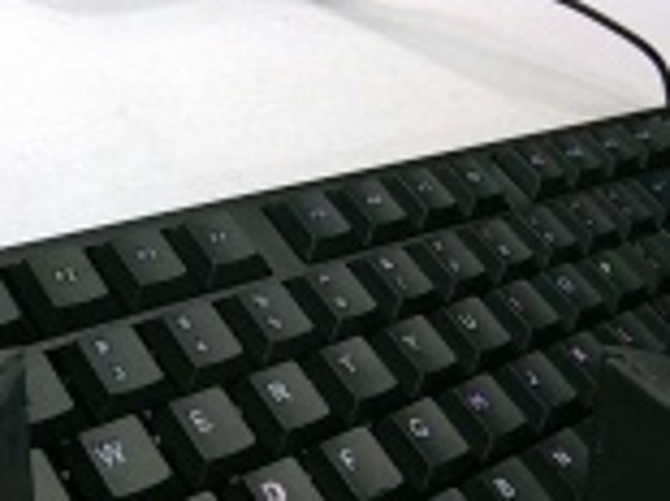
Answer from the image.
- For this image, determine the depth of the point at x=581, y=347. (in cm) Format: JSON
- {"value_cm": 23.0}
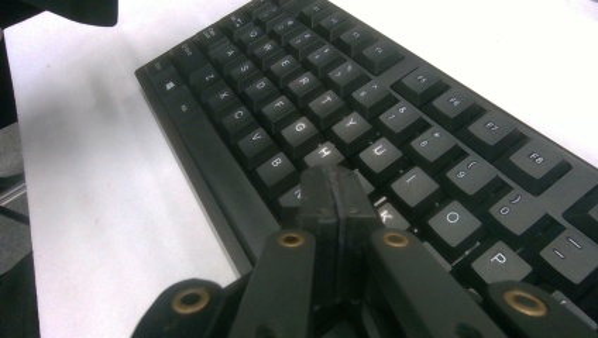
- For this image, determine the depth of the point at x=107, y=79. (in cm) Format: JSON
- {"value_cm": 22.5}
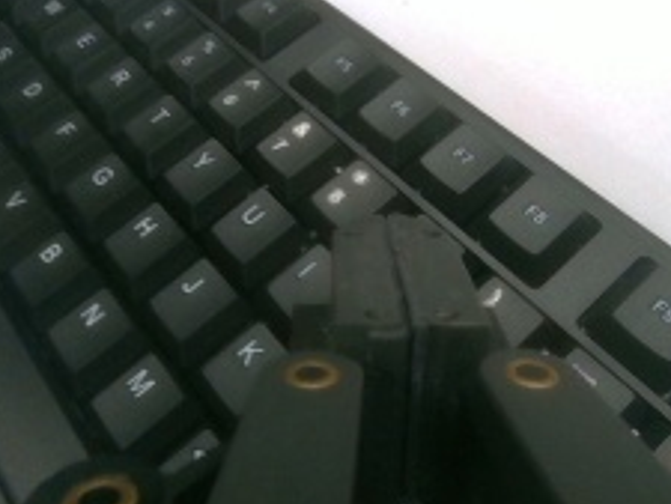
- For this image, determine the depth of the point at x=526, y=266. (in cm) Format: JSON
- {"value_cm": 12.3}
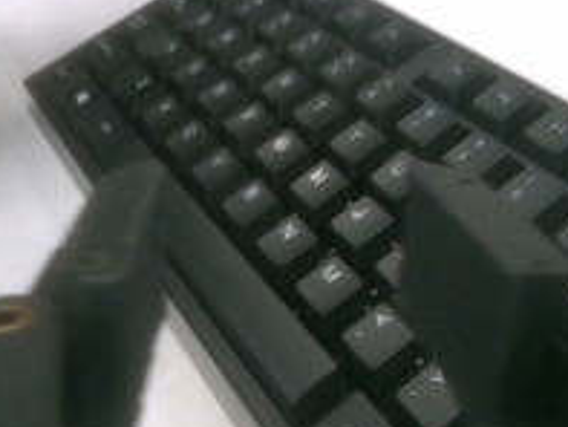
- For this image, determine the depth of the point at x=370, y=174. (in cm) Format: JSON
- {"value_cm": 19.0}
